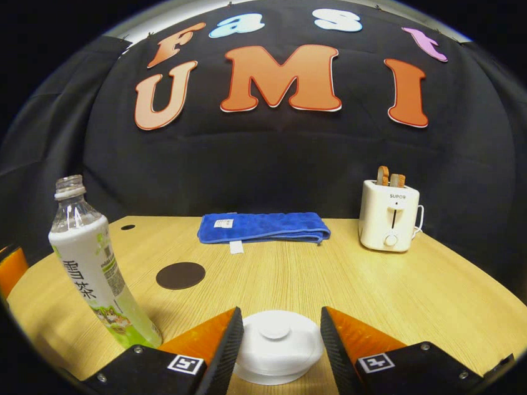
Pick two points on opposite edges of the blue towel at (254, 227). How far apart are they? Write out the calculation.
True size: about 34.9 cm
Edges: (200, 227), (326, 227)
Size in the image = 326 - 200 = 126 px
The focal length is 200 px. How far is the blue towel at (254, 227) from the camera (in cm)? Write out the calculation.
Depth = focal length * true size / size in the image = 200 * 34.9 / 126 = 55.4 cm
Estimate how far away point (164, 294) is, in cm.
27.1
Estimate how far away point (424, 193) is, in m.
0.581
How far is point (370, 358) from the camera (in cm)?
6.2
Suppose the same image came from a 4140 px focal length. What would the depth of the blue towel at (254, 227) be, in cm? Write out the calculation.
Depth = focal length * true size / size in the image = 4140 * 34.9 / 126 = 1146.7 cm
